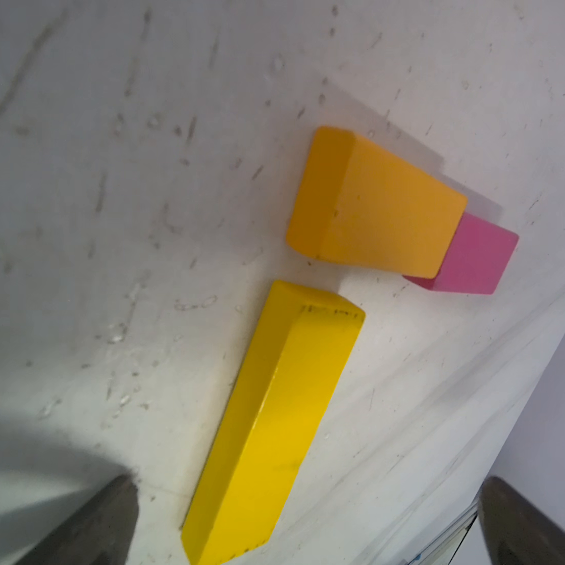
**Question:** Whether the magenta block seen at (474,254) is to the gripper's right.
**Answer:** yes

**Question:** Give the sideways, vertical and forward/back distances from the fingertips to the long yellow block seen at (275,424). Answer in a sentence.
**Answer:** It's 1.1 centimeters left, 1.0 centimeters up and 1.5 centimeters forward.

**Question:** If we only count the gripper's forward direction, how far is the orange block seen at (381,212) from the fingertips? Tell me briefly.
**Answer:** About 3.0 centimeters.

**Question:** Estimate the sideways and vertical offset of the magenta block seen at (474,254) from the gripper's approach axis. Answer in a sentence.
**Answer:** To center the magenta block seen at (474,254) on the tool axis, the gripper moves 6.5 centimeters right and 4.2 centimeters up.

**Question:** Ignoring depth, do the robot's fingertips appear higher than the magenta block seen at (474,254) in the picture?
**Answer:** No.

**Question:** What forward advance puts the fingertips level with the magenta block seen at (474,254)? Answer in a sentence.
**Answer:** The magenta block seen at (474,254) is 6.8 centimeters ahead.

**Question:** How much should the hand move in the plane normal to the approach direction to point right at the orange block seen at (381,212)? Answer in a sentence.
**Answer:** To line the gripper up with the orange block seen at (381,212) in its own frame, it should move 1.9 centimeters right and 6.6 centimeters up.

